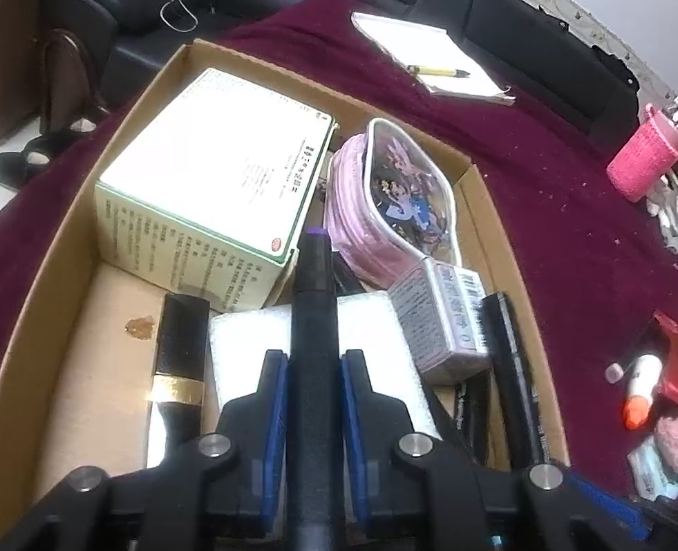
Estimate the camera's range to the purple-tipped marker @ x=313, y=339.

The purple-tipped marker @ x=313, y=339 sits about 126mm away.

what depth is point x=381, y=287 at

It's roughly 200mm from the lens.

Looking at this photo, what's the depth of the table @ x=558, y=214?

Close to 387mm.

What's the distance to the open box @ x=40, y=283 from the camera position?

Depth: 102mm.

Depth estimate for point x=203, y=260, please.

It's 139mm away.

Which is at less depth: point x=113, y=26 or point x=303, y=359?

Point x=303, y=359 is the nearer one.

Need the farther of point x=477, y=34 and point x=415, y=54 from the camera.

That's point x=477, y=34.

